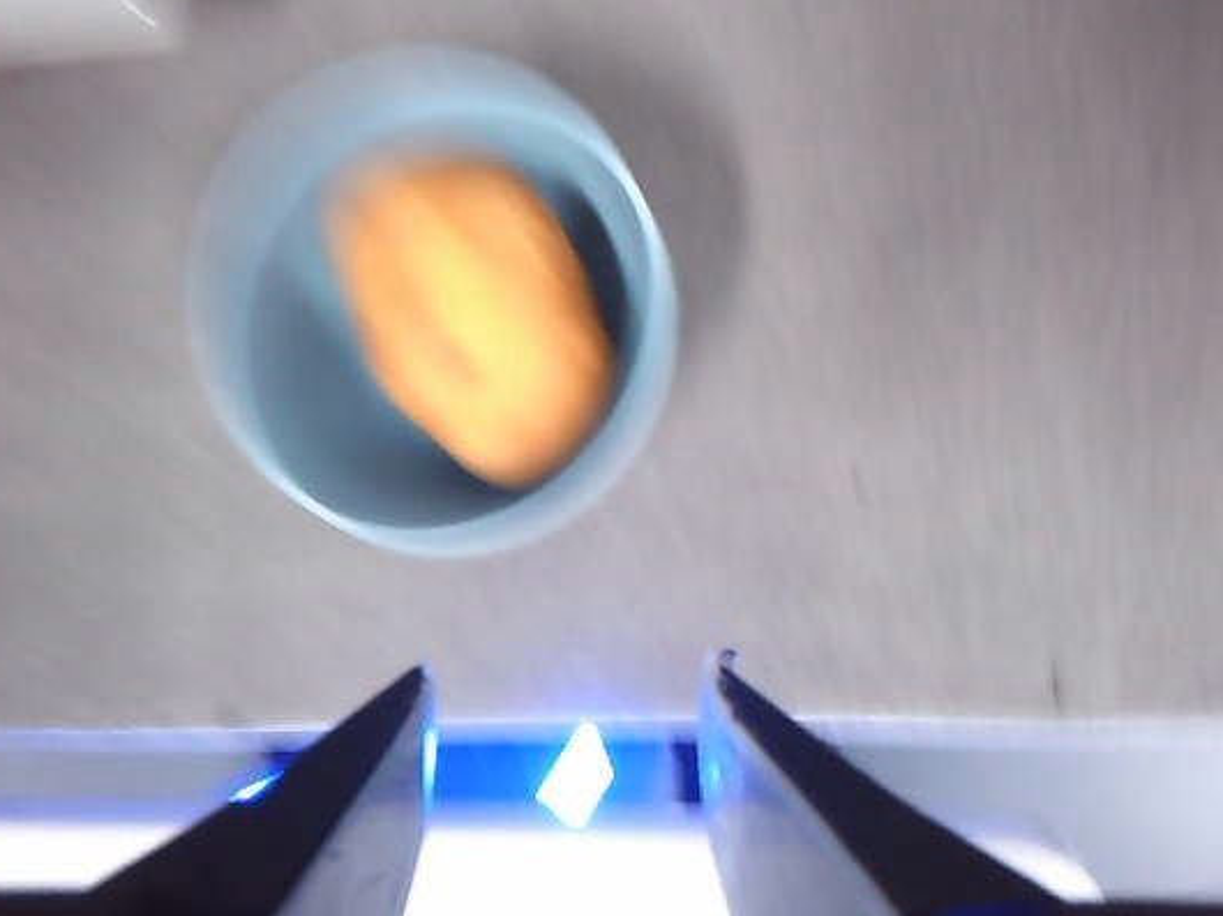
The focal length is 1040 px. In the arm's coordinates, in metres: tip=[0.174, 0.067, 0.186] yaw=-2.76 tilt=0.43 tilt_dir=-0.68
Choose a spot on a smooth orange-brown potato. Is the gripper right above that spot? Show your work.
Smooth orange-brown potato: at (481, 331)
Where the gripper would land: (706, 582)
Offset right in the picture ≈ -0.050 m
Offset up in the picture ≈ 0.065 m
Picture right, in the arm's axes = (cos(yaw), sin(yaw)) = (cos(-2.76), sin(-2.76)) = (-0.928, -0.372)
Picture up, in the arm's axes = (-sin(yaw), cos(yaw)) = (0.372, -0.928)
Move = offset right · picture right + offset up · picture up = -0.050 · (-0.928, -0.372) + 0.065 · (0.372, -0.928) = (0.071, -0.042) m
New position = tip + move = (0.174, 0.067) + (0.071, -0.042) = (0.245, 0.025) m
Distance to move = √(0.071² + (-0.042)²) = 0.082 m
Lined up (within 0.02 m)? 0.082 ≥ 0.02, so no
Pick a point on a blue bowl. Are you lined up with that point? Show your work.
Blue bowl: at (301, 407)
Where the gripper would land: (706, 582)
Offset right in the picture ≈ -0.108 m
Offset up in the picture ≈ 0.049 m
Picture right, in the arm's axes = (cos(yaw), sin(yaw)) = (cos(-2.76), sin(-2.76)) = (-0.928, -0.372)
Picture up, in the arm's axes = (-sin(yaw), cos(yaw)) = (0.372, -0.928)
Move = offset right · picture right + offset up · picture up = -0.108 · (-0.928, -0.372) + 0.049 · (0.372, -0.928) = (0.118, -0.005) m
New position = tip + move = (0.174, 0.067) + (0.118, -0.005) = (0.292, 0.062) m
Distance to move = √(0.118² + (-0.005)²) = 0.118 m
Lined up (within 0.02 m)? 0.118 ≥ 0.02, so no
